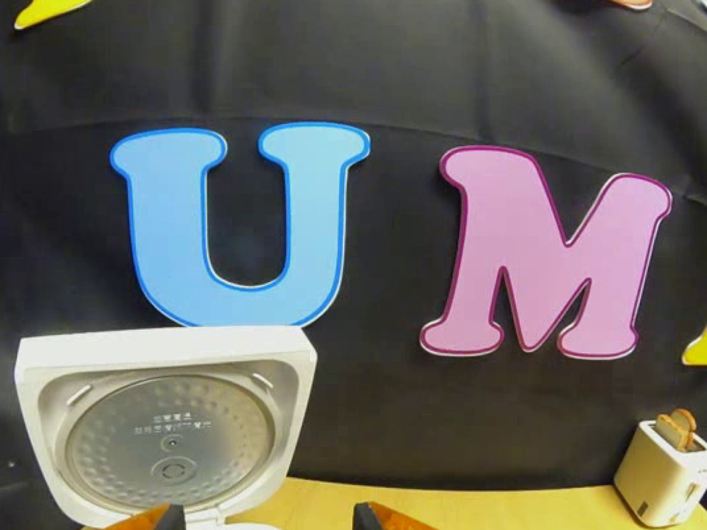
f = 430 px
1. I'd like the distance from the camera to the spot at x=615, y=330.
Around 0.531 m.
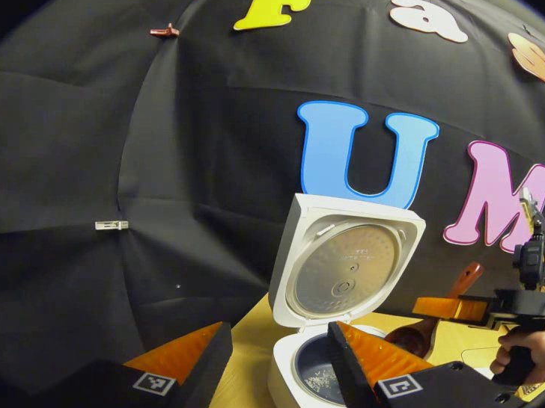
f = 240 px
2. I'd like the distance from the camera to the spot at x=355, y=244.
Around 0.317 m.
